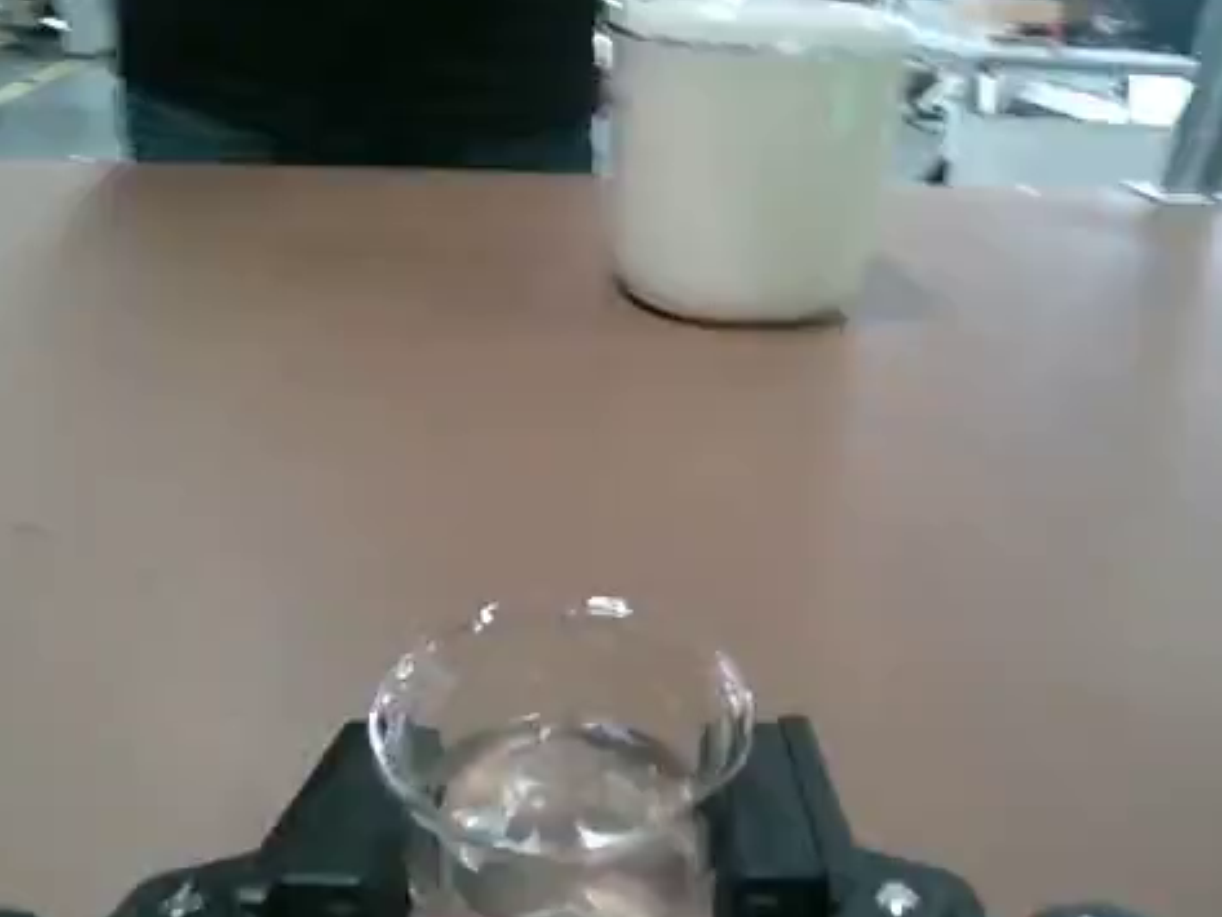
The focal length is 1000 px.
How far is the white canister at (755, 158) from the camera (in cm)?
45.4
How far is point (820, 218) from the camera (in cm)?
44.7
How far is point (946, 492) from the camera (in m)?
0.340
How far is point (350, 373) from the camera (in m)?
0.394
